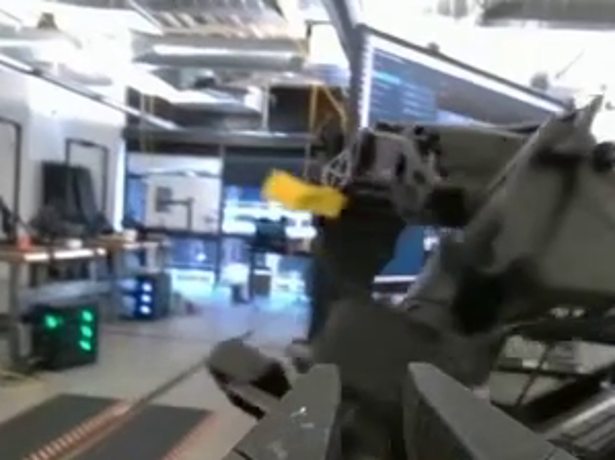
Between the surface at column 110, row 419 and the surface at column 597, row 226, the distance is 354 cm.
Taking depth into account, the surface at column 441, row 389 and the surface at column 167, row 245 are 582 cm apart.
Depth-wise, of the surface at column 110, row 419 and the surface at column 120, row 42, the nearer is the surface at column 110, row 419.
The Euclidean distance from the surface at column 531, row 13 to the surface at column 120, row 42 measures 321 cm.
